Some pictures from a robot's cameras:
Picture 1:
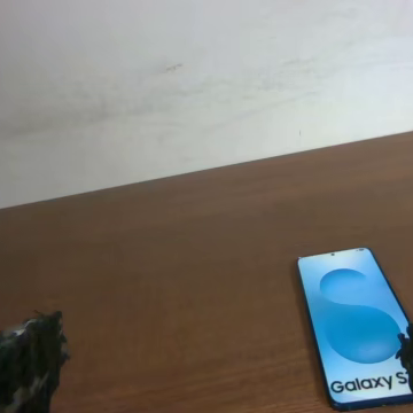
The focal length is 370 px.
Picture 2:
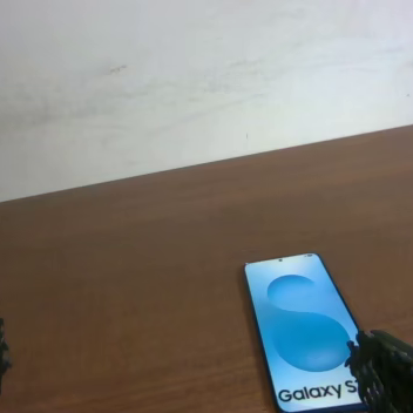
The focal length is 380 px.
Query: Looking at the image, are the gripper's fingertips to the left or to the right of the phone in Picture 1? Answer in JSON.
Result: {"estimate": "left"}
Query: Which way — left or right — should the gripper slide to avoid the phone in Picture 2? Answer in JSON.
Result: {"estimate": "left"}
